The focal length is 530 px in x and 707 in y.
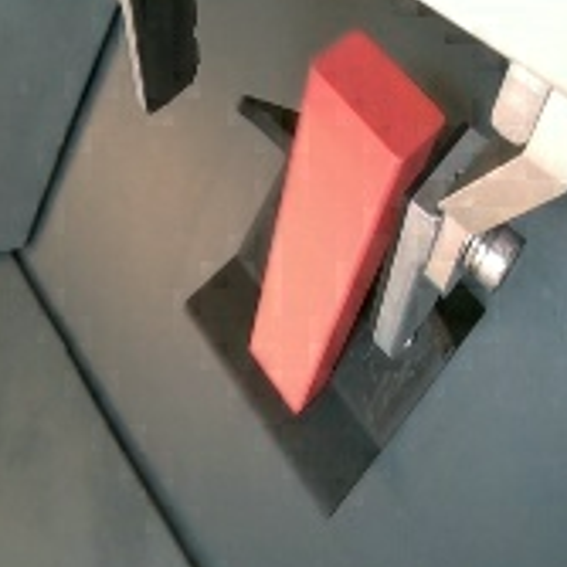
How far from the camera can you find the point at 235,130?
322mm

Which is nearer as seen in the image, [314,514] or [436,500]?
[436,500]

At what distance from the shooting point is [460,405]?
27.4cm

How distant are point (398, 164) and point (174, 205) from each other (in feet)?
0.699

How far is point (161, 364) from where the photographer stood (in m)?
0.365

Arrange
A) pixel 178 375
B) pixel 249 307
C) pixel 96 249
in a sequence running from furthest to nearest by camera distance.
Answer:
pixel 96 249, pixel 178 375, pixel 249 307

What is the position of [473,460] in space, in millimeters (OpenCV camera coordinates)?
(95, 67, 273)

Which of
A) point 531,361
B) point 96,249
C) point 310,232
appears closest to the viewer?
point 310,232

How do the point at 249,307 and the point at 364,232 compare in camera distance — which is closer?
the point at 364,232

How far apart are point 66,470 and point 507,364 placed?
29.3 cm

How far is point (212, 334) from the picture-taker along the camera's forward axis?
29.9 cm

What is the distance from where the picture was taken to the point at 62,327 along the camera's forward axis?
1.346ft

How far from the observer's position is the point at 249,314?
30.7 cm

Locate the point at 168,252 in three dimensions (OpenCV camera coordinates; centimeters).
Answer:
(-7.8, -1.5, 35.4)

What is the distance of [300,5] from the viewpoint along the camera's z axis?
0.297 m

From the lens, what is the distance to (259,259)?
313 mm

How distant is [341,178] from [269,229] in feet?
0.416

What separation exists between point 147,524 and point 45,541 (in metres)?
0.070

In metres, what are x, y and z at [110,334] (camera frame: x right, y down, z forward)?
(-0.129, 0.028, 0.385)

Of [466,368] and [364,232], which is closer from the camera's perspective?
[364,232]

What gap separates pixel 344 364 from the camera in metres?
0.293

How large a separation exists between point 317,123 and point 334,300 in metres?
0.057
